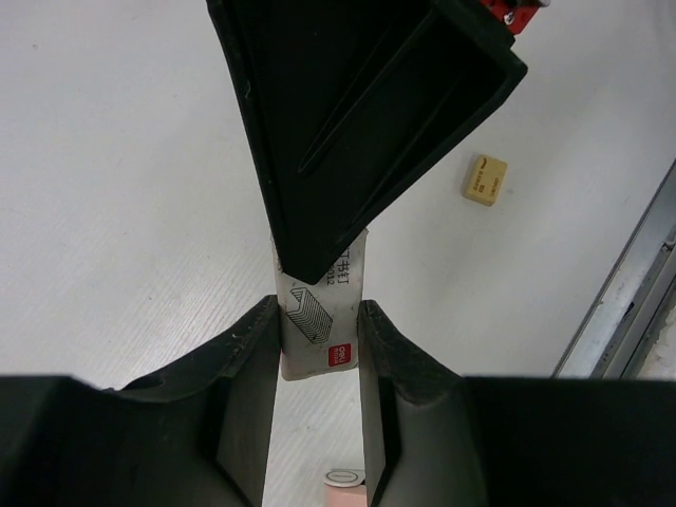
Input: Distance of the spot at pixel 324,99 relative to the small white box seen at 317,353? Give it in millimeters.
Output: 82 millimetres
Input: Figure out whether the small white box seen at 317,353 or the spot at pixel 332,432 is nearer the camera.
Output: The small white box seen at 317,353
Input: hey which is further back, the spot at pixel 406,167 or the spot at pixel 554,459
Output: The spot at pixel 406,167
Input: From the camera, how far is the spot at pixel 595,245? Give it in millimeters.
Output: 302 millimetres
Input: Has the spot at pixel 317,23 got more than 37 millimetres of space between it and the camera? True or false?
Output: True
